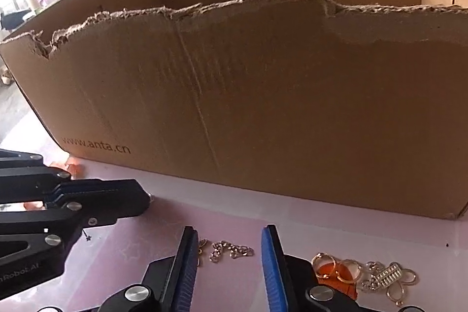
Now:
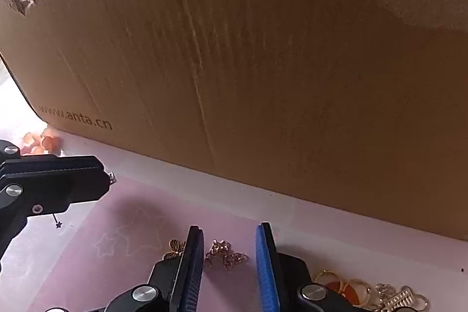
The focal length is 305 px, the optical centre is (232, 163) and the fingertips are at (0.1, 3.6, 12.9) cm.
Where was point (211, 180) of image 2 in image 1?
[217, 188]
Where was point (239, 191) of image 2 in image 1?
[241, 196]
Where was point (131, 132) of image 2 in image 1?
[148, 154]
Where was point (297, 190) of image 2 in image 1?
[290, 190]
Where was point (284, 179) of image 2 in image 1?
[277, 181]
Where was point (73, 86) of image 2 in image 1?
[94, 119]
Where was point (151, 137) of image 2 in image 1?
[165, 157]
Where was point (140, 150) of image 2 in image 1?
[156, 169]
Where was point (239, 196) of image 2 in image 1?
[241, 200]
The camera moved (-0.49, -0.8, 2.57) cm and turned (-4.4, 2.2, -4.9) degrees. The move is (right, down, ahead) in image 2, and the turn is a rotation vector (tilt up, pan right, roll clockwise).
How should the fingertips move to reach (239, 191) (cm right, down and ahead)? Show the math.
In image 1: (241, 196)
Lens distortion: small
Without the rotation = (241, 196) rotated by (4.4, -2.2, 4.9) degrees = (227, 173)
Parallax in y = 173 - 191 = -18 px
Pixels from centre = 173 - 163 = 10 px
Depth = (focal length · move down - pixels from centre · move ahead) / parallax = (305 · (-0.8) - 10 · 2.57) / (-18) = (-244 - 25.7) / (-18) = -269.7 / (-18) = 15.0 cm
Right of the camera = (x - centre x) · depth / focal length = (239 - 232) · 15.0 / 305 = 0.3 cm
Down from the camera = (y - centre y) · depth / focal length = (191 - 163) · 15.0 / 305 = 1.4 cm
Offset = (right, down, depth) - fingertips = (0.3, 1.4, 15.0) - (0.1, 3.6, 12.9) = (0.2, -2.2, 2.1) cm
Between the fingers? no
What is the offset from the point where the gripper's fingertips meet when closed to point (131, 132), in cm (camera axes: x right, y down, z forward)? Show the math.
In image 1: (148, 154)
Lens distortion: too large to triangulate
Depth ≈ 15.7 cm
Right of the camera ≈ -5.4 cm
Down from the camera ≈ -1.7 cm
Offset = (right, down, depth) - fingertips = (-5.4, -1.7, 15.7) - (0.1, 3.6, 12.9) = (-5.5, -5.3, 2.8) cm
Between the fingers? no
